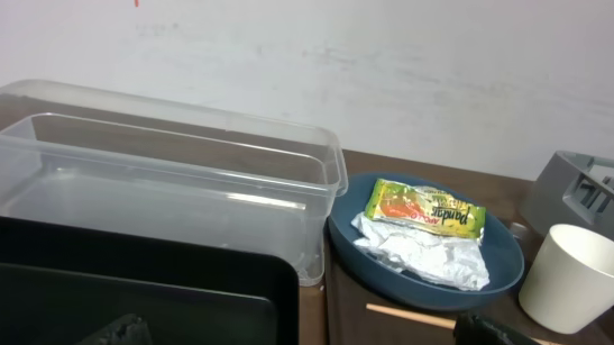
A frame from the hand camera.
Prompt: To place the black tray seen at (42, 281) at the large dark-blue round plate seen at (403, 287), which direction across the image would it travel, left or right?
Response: right

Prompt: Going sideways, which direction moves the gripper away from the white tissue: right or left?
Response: left

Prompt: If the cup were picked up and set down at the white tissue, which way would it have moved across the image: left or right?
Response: left

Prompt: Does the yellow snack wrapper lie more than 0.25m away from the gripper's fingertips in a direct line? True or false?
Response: true

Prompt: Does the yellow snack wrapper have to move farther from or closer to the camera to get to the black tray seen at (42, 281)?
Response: closer

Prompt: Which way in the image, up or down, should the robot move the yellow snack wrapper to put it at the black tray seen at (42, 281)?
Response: down

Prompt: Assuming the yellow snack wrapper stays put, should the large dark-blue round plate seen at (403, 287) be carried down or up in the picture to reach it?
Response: up

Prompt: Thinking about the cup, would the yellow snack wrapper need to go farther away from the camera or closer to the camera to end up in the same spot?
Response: closer

